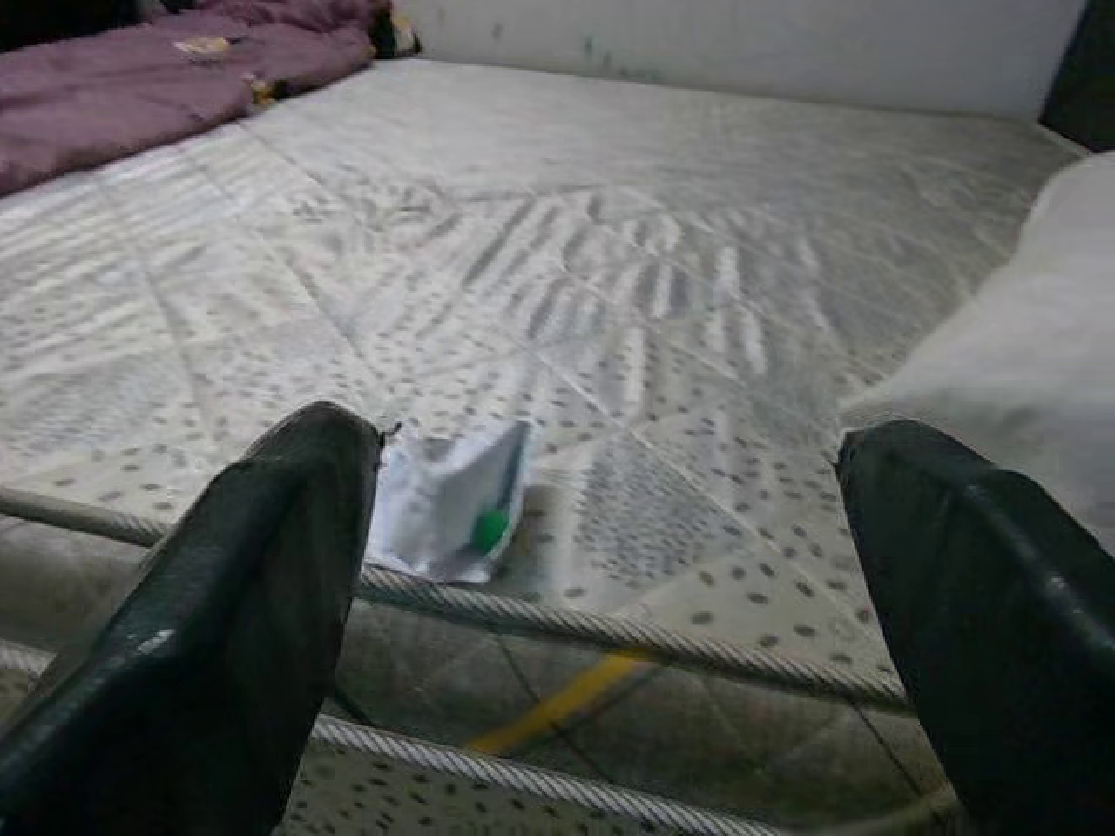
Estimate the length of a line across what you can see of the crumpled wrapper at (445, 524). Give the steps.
Actual size ~ 6.0 cm
Edge pixels: (436, 581), (460, 437)
Size in pixels = sqrt((460 - 436)**2 + (581 - 437)**2) = 146 px
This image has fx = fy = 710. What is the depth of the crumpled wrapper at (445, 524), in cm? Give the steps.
Depth = focal length * actual size / size in pixels = 710 * 6.0 / 146 = 29.2 cm
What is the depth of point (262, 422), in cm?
37.1
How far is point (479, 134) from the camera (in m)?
0.913
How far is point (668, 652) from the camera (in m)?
0.269
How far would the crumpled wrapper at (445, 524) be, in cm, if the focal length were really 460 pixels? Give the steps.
Depth = focal length * actual size / size in pixels = 460 * 6.0 / 146 = 18.9 cm
